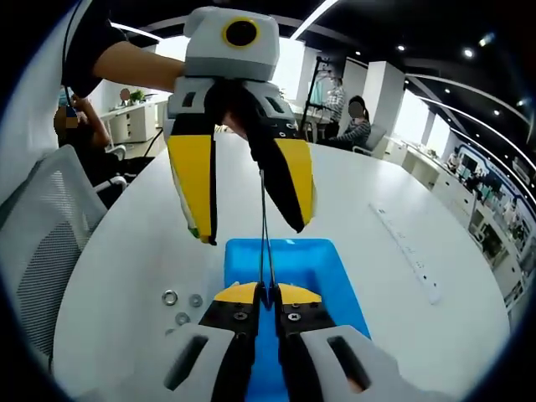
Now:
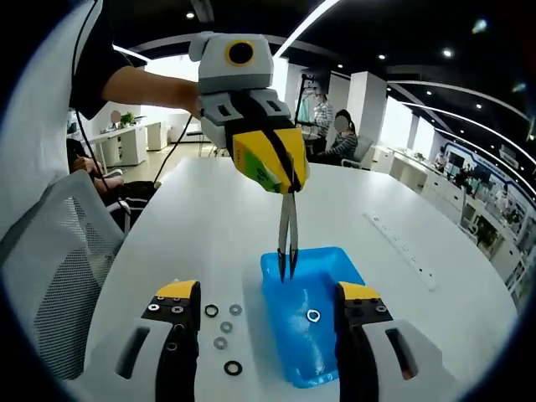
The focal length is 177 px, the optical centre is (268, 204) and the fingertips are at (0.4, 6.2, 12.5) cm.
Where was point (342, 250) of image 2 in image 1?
[332, 244]
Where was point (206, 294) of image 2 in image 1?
[169, 280]
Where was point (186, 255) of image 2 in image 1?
[160, 236]
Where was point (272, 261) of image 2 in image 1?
[240, 249]
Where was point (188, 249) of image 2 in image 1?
[163, 231]
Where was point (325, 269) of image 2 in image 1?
[311, 264]
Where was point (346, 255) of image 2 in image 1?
[336, 251]
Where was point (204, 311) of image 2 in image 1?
[162, 298]
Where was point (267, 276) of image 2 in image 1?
[229, 266]
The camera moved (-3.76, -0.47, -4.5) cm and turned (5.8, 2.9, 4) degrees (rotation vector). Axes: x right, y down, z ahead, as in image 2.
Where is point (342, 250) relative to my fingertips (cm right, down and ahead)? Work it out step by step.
In image 1: (332, 244)
Lens distortion: too large to triangulate
Depth ≈ 23.4 cm
Right of the camera ≈ 10.6 cm
Down from the camera ≈ 6.7 cm
From the fingertips = (right, down, depth) − fingertips = (10.6, 6.7, 23.4) − (0.4, 6.2, 12.5) = (10.2, 0.5, 10.9) cm
Between the fingers? no
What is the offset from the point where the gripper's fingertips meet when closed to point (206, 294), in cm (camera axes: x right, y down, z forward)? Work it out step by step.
In image 1: (169, 280)
Lens distortion: too large to triangulate
Depth ≈ 20.3 cm
Right of the camera ≈ -8.2 cm
Down from the camera ≈ 11.9 cm
From the fingertips = (right, down, depth) − fingertips = (-8.2, 11.9, 20.3) − (0.4, 6.2, 12.5) = (-8.6, 5.7, 7.8) cm
Between the fingers? no
